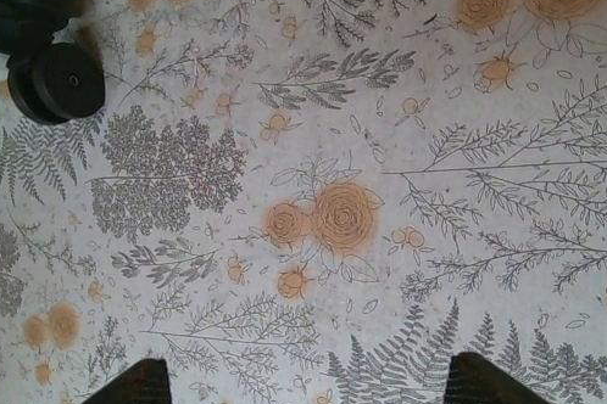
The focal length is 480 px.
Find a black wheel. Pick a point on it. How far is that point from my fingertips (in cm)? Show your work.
Where the fingertips would meet: pixel (309, 378), depth ≈ 9.6 cm
Black wheel: pixel (68, 78), depth ≈ 35.5 cm
Ahead = object depth - fingertip depth = 35.5 - 9.6 = 25.9 cm
Right of the fingertips ≈ -17.6 cm
Down from the fingertips ≈ -13.9 cm
Straight-line distance = √(ahead² + right² + down²) = √(25.9² + (-17.6)² + (-13.9)²) = 34.3 cm
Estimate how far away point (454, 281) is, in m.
0.27
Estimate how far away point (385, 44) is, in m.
0.28
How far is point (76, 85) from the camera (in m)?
0.36
